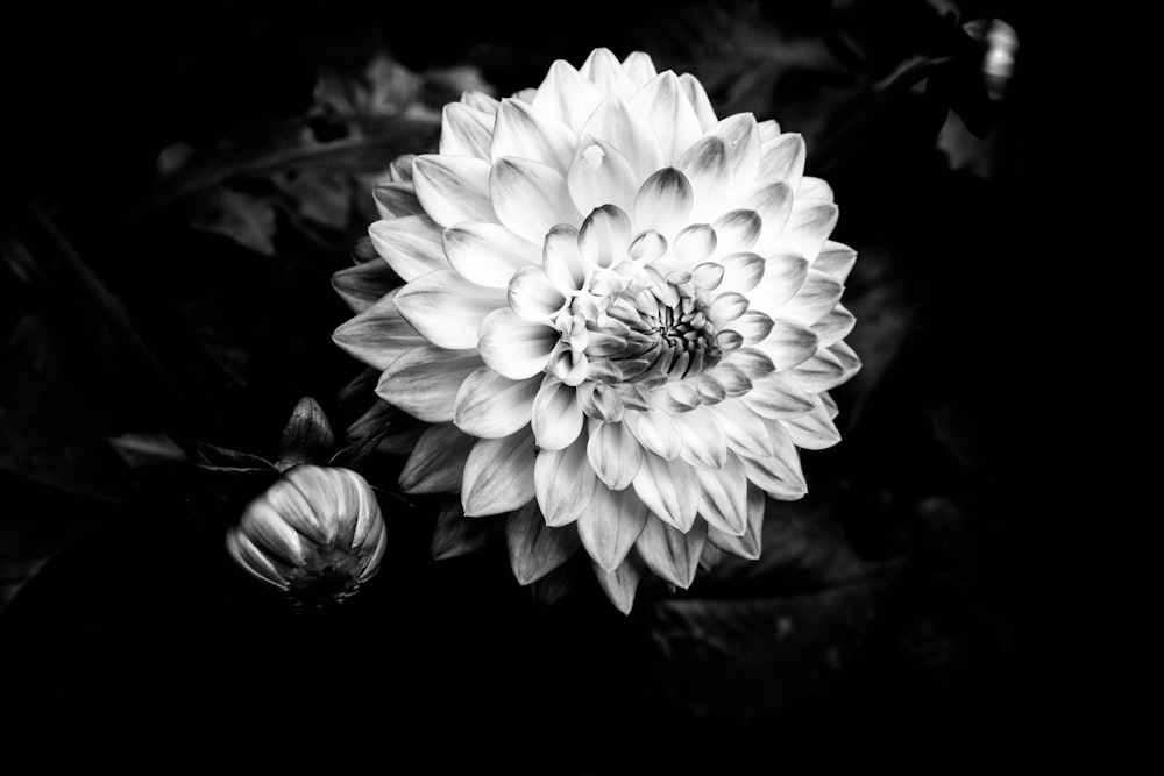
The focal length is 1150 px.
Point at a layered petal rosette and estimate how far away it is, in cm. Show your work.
Position in the image: (609, 319)
Opposite edges: (525, 91), (697, 566)
Apparent size = sqrt((697 - 525)^2 + (566 - 91)^2) = 505 px
True size ≈ 10.5 cm
Depth = focal length * true size / apparent size = 1150 * 10.5 / 505 = 23.9 cm
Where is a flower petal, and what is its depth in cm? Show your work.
Position in the image: (447, 307)
Opposite edges: (396, 301), (504, 306)
Apparent size = sqrt((504 - 396)^2 + (306 - 301)^2) = 108 px
True size ≈ 2.2 cm
Depth = focal length * true size / apparent size = 1150 * 2.2 / 108 = 23.4 cm
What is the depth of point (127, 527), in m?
0.293
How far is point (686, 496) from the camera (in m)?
0.243
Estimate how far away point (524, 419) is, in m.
0.236
